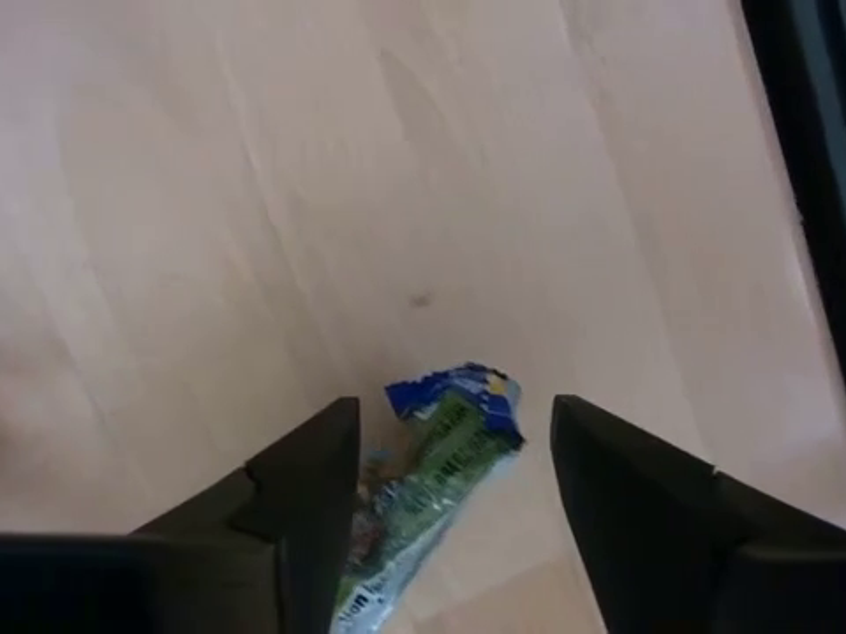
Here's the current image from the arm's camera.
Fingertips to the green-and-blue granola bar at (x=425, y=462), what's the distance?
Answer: Around 0.011m, I'd say.
